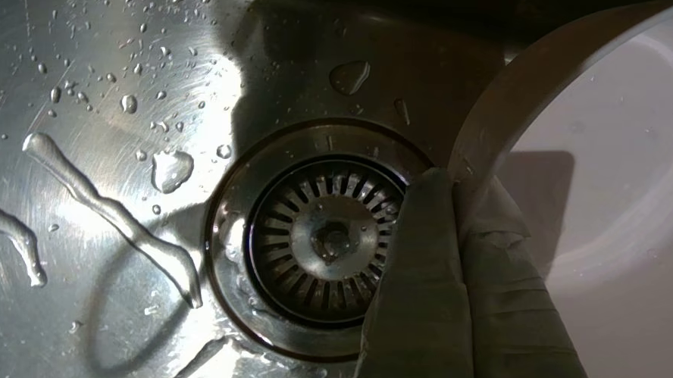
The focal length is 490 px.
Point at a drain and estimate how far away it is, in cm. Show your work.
Pixel: (321, 231)
Edge pixels: (298, 318), (340, 159)
Span in pixels = √((340 - 298)² + (318 - 159)²) = 164 px
True span ≈ 7.9 cm
Depth = focal length × true span / span in pixels = 490 × 7.9 / 164 = 23.6 cm
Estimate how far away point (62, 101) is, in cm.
19.2
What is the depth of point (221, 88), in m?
0.209
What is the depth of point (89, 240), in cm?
20.5
